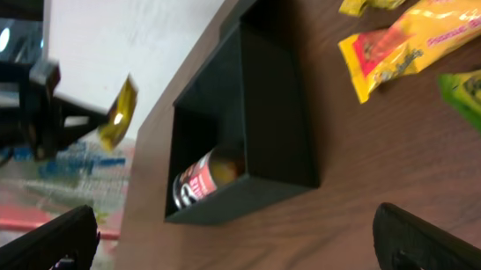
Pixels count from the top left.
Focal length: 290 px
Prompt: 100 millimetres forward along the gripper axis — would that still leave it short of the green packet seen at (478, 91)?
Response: no

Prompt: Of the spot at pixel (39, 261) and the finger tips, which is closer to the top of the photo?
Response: The finger tips are nearer the top of the photo than the spot at pixel (39, 261).

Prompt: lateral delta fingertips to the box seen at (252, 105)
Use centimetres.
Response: Around 2 centimetres to the right.

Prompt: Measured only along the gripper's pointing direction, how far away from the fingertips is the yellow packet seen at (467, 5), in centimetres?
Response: Close to 11 centimetres.

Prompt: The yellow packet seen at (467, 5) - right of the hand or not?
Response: yes

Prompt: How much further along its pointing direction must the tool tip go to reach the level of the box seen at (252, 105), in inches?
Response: The box seen at (252, 105) is 7 inches ahead.

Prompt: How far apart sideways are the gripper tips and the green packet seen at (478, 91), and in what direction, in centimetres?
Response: About 13 centimetres to the right.

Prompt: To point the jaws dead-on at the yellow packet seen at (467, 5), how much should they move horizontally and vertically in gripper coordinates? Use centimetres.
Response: Move the gripper 14 centimetres to the right and 6 centimetres up.

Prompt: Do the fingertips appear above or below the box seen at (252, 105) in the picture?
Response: In the picture, the fingertips are below the box seen at (252, 105).

